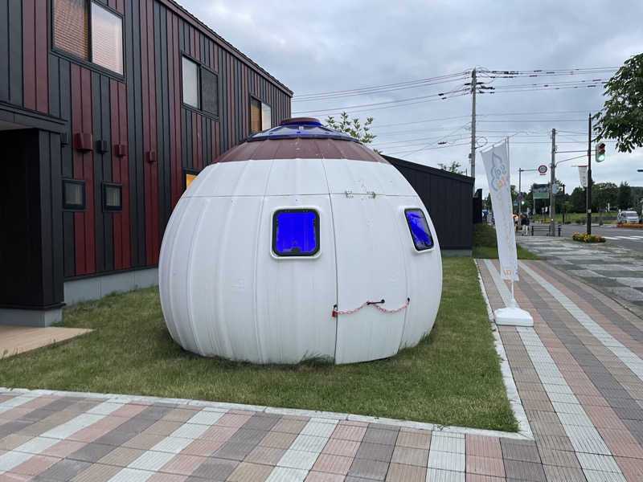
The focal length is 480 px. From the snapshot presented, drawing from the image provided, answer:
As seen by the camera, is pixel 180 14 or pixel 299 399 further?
pixel 180 14

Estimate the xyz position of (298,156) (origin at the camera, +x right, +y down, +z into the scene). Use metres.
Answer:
(-0.30, -1.12, 6.35)

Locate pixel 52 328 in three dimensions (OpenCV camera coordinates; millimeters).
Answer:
(-4605, 1507, 8211)

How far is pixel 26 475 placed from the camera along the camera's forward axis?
3.62m

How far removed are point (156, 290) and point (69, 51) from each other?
5.69 metres

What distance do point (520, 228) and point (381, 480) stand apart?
51193 millimetres

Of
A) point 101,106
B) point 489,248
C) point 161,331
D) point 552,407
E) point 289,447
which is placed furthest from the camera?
point 489,248

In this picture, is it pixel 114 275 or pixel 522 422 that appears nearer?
pixel 522 422

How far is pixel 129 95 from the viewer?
11.8 meters

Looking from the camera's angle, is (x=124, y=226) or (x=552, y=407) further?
(x=124, y=226)

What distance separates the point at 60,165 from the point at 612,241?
1298 inches

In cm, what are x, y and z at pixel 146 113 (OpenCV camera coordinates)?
(-454, -331, 1244)

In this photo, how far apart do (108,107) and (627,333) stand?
11467 mm

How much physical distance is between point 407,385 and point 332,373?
898 millimetres

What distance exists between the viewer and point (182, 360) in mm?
6262

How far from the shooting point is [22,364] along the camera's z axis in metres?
6.29

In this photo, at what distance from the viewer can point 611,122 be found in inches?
535

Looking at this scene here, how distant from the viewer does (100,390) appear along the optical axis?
5355 mm

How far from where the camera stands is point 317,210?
579cm

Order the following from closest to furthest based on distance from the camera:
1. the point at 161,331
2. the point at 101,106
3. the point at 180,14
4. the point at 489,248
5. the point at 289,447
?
the point at 289,447 → the point at 161,331 → the point at 101,106 → the point at 180,14 → the point at 489,248

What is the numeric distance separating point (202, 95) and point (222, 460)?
13.0 meters

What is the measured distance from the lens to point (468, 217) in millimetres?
20469

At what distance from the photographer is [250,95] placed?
17953 millimetres
